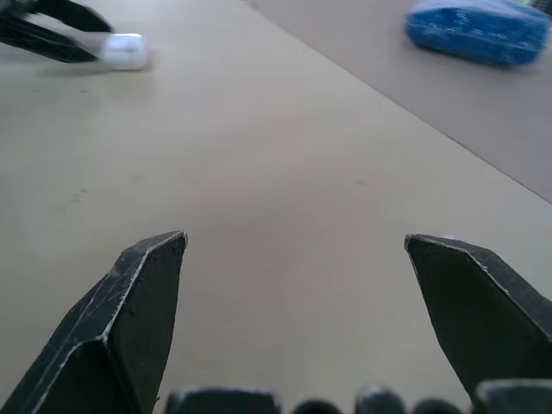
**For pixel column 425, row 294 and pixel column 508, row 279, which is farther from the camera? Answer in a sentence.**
Checking pixel column 425, row 294 against pixel column 508, row 279, the farther from the camera turns out to be pixel column 425, row 294.

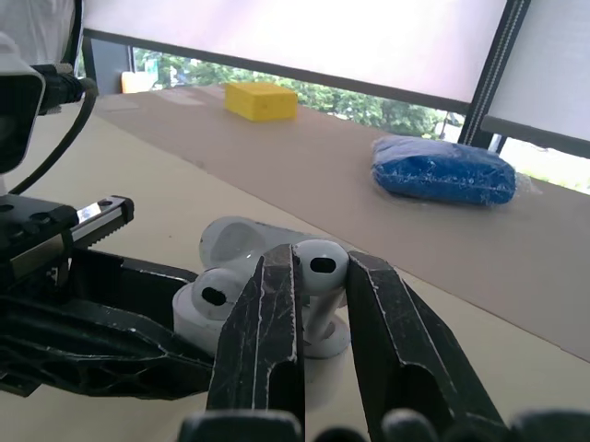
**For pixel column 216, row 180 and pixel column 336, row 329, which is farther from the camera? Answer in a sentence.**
Checking pixel column 216, row 180 against pixel column 336, row 329, the farther from the camera turns out to be pixel column 216, row 180.

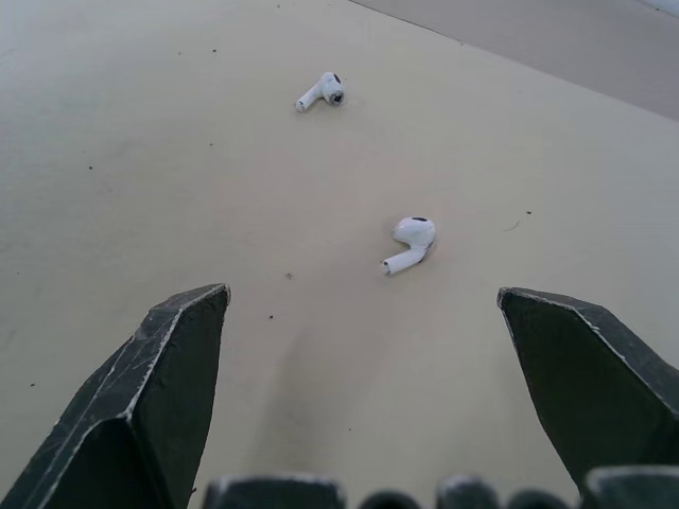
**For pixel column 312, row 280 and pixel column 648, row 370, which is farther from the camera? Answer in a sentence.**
Checking pixel column 312, row 280 against pixel column 648, row 370, the farther from the camera turns out to be pixel column 312, row 280.

